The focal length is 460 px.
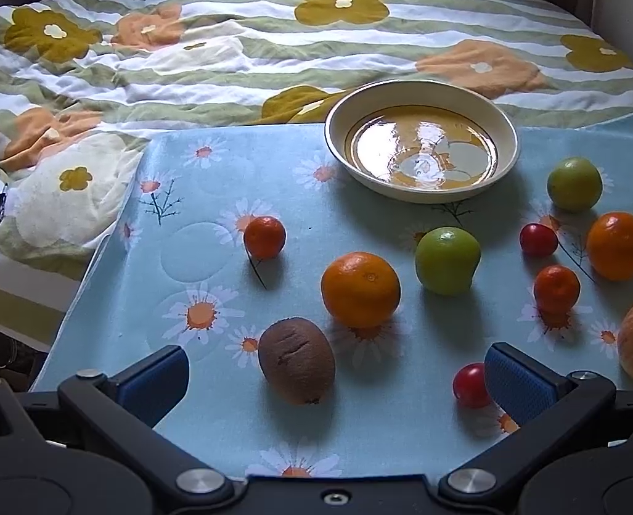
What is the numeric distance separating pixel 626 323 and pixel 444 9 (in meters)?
1.131

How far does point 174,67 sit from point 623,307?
1.071 metres

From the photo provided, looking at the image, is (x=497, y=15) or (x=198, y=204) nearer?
(x=198, y=204)

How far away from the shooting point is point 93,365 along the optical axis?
0.327m

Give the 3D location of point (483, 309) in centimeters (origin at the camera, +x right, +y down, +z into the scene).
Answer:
(13.3, 4.2, 34.8)

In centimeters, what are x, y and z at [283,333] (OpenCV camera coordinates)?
(-2.3, 5.2, 31.2)

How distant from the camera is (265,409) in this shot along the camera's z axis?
1.024ft

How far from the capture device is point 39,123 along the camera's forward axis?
91.9 centimetres

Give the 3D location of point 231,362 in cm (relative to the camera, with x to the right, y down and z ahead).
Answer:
(-6.5, 8.0, 33.8)

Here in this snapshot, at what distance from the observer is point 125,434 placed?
0.246 feet

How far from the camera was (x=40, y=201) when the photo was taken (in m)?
0.740

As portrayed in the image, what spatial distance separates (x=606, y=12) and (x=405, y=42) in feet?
2.760

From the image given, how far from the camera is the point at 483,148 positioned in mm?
461

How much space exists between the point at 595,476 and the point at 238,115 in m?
0.905

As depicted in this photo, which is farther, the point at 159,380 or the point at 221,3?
the point at 221,3

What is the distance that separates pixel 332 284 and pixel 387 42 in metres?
0.893

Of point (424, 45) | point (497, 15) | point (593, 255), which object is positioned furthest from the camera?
point (497, 15)

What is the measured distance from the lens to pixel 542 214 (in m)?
0.406

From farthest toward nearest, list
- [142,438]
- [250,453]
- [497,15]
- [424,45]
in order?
[497,15] > [424,45] > [250,453] > [142,438]

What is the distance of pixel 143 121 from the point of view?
0.915 metres

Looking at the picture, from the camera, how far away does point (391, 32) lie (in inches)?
41.38

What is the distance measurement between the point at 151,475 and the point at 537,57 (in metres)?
1.180

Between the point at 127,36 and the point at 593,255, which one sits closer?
the point at 593,255
